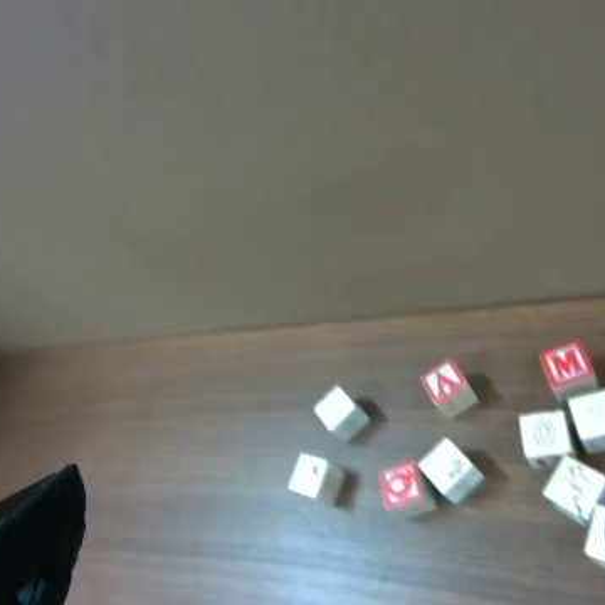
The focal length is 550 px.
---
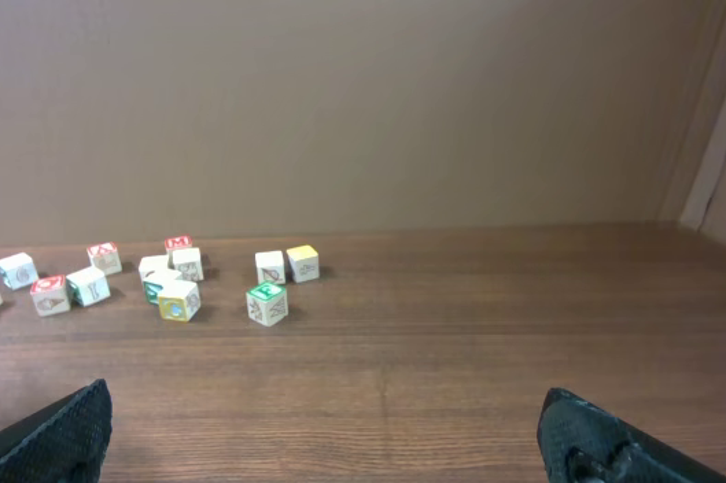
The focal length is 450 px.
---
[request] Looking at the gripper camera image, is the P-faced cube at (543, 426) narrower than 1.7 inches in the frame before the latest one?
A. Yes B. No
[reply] A
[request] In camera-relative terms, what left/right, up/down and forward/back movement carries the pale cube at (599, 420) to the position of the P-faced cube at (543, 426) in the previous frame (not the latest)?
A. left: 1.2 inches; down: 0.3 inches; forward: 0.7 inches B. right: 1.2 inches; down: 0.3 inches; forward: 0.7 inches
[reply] A
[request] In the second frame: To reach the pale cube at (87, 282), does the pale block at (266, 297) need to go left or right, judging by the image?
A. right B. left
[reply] B
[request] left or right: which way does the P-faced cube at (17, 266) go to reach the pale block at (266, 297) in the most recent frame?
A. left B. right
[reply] B
